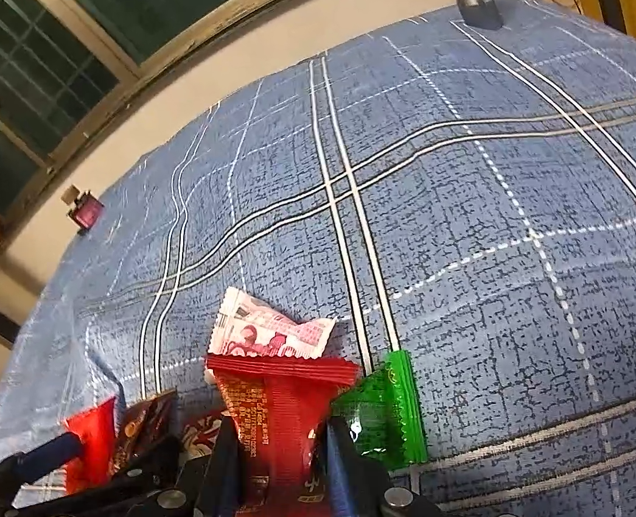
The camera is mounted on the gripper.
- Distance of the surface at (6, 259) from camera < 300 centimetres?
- Yes.
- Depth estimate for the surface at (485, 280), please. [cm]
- 15.1 centimetres.
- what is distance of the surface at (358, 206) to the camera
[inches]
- 8.2 inches.
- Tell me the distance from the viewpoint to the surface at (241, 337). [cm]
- 19.5 centimetres.
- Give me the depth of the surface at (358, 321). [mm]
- 176 millimetres.
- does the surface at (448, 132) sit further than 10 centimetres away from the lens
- Yes.
